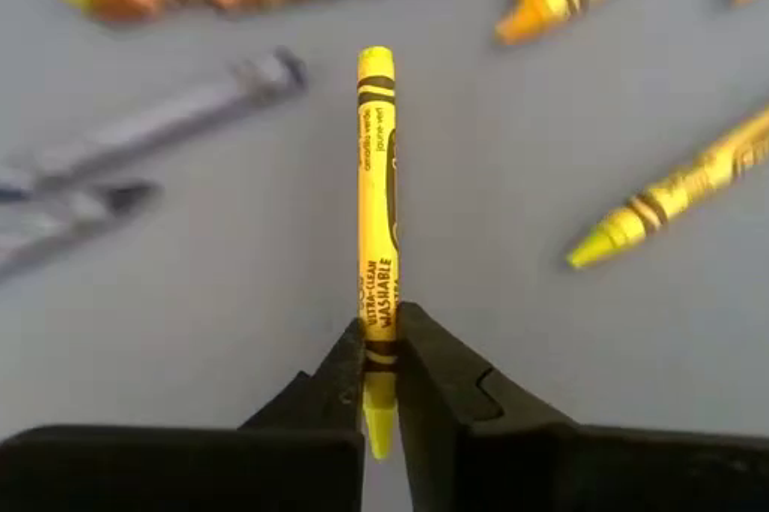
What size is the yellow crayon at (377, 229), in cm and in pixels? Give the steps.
Actual size ≈ 8.4 cm
Endpoints: (376, 47), (379, 458)
Size in pixels = √((379 - 376)² + (458 - 47)²) = 411 px
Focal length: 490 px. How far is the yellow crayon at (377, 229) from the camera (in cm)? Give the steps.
Depth = focal length · actual size / size in pixels = 490 · 8.4 / 411 = 10.0 cm
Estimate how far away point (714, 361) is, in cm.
11.6
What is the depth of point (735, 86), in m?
0.13
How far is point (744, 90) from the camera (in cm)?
12.6
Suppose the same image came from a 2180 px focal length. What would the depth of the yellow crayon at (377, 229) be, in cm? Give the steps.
Depth = focal length · actual size / size in pixels = 2180 · 8.4 / 411 = 44.6 cm
